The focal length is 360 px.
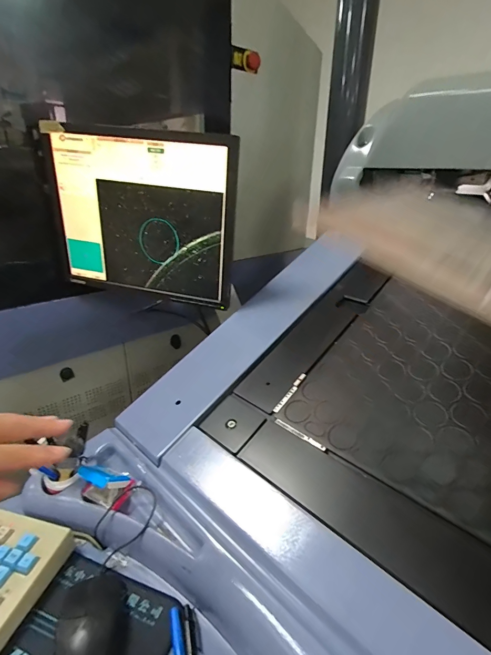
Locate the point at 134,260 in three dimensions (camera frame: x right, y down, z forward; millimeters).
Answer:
(-227, -137, 733)

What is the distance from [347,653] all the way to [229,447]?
0.815 feet

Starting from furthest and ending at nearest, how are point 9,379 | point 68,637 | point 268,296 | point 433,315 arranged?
point 9,379
point 268,296
point 433,315
point 68,637

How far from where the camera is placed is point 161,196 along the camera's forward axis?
0.659 metres

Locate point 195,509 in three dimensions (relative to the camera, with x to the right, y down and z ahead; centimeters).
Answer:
(-6.7, 24.7, 48.7)

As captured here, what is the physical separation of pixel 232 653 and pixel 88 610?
15.6 cm

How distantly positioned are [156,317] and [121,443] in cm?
50.1

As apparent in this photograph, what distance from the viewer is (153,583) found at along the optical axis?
42.4 centimetres

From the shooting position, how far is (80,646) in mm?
350

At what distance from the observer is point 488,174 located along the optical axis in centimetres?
64.0

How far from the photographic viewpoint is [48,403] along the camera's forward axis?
95.3 cm

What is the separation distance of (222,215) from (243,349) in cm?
25.5

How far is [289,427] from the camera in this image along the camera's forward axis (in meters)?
0.489

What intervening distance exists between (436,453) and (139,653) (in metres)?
0.375

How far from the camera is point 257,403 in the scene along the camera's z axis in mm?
529

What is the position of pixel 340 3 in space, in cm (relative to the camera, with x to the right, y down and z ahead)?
(25.2, -85.7, 95.0)

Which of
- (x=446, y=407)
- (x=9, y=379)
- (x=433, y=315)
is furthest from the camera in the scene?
(x=9, y=379)

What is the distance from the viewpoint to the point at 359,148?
0.752m

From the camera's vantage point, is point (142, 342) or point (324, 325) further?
point (142, 342)

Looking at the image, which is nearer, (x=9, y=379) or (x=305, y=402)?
(x=305, y=402)

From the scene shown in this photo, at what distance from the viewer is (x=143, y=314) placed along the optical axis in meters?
0.965

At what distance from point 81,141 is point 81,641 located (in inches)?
28.81

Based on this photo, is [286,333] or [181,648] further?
[286,333]
